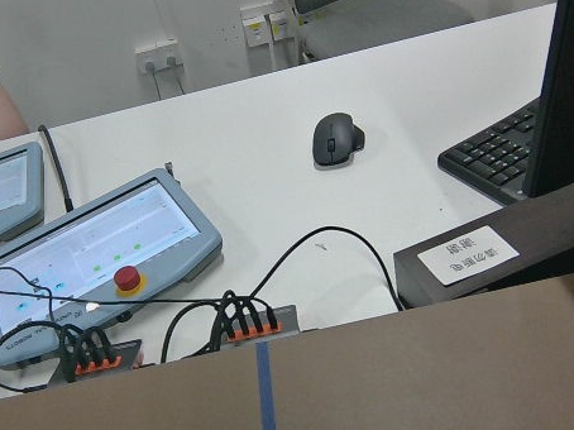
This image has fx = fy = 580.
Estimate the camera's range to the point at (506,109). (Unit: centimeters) 85.0 centimeters.
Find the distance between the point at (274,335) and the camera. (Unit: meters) 0.582 meters.
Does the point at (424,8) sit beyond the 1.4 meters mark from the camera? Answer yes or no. Yes.
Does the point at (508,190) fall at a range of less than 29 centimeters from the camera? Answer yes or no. No.
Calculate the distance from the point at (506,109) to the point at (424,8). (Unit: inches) 45.3 inches.
